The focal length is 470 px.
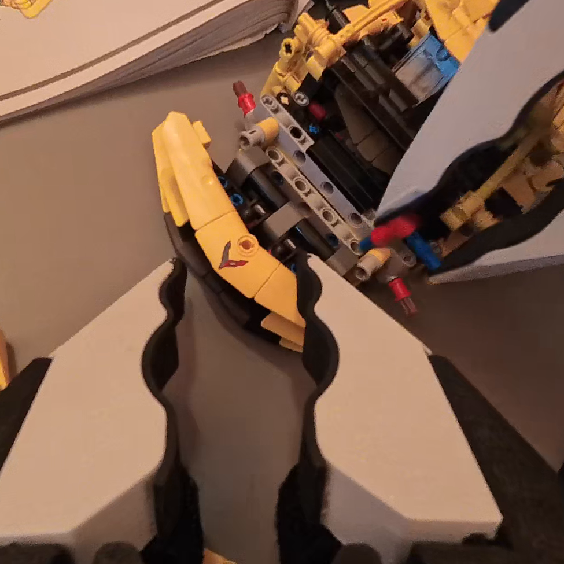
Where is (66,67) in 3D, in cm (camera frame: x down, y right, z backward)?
(-8.0, -8.2, -17.4)

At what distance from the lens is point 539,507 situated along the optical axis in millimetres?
68

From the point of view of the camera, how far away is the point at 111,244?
161 millimetres

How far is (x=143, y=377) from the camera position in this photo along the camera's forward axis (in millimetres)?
86

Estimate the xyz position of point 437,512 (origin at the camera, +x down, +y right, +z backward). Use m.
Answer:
(0.032, 0.021, -0.065)

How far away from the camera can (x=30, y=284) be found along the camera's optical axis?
0.143 meters

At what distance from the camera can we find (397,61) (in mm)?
231

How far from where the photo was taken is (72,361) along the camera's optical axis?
0.088 meters

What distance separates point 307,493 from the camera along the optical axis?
0.266ft

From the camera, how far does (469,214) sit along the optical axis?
17.9 cm

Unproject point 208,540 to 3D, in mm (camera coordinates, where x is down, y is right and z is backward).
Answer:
(79, -23, -136)

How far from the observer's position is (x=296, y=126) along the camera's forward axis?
18.3 cm
